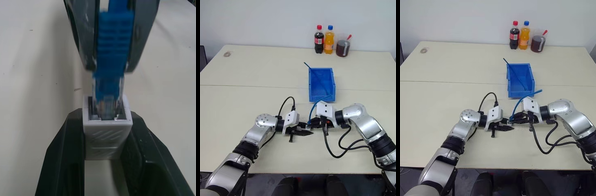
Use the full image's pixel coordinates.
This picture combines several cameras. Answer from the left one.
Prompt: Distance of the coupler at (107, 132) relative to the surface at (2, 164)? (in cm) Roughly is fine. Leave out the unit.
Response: 6

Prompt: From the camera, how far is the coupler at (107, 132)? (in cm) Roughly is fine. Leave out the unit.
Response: 7

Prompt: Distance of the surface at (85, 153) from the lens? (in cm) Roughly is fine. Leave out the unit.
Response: 8

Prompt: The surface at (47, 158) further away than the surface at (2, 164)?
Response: No

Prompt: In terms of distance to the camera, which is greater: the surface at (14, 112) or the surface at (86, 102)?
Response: surface at (14, 112)

